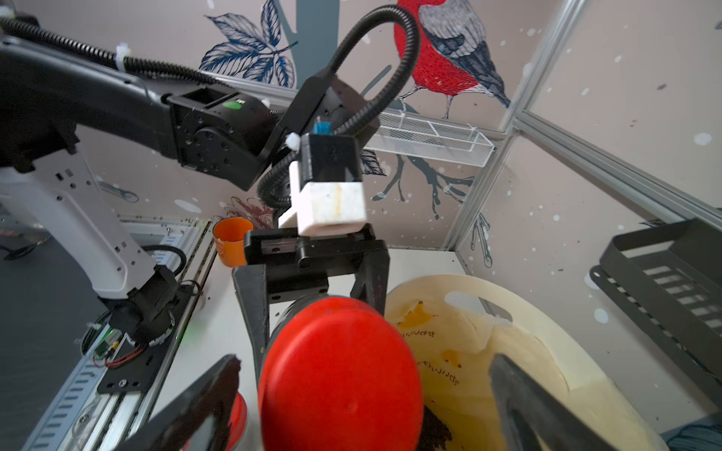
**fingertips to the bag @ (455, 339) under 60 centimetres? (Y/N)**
Y

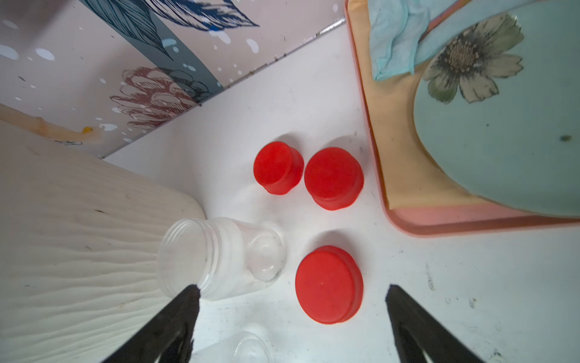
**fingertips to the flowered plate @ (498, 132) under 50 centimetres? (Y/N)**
Y

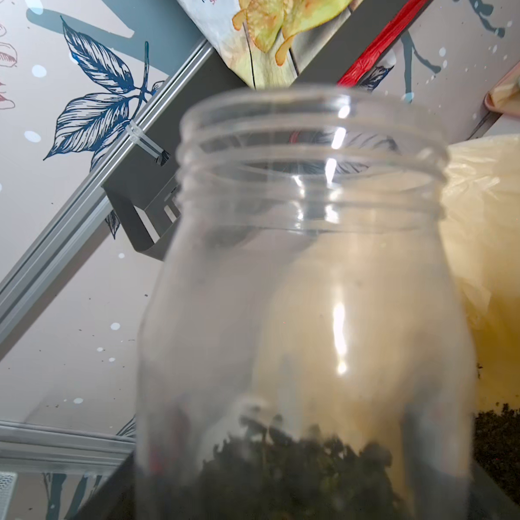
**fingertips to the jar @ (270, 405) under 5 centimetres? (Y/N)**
Y

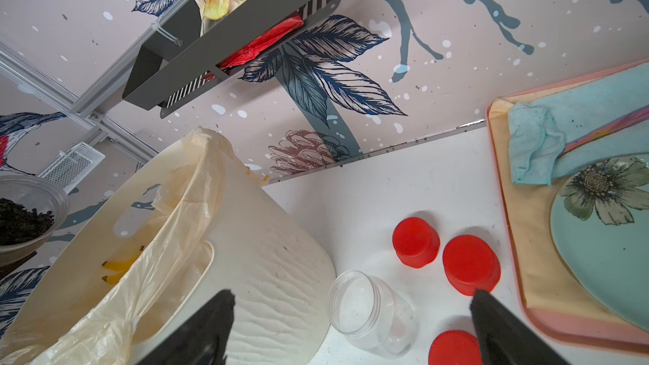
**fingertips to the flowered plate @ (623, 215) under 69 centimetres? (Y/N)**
Y

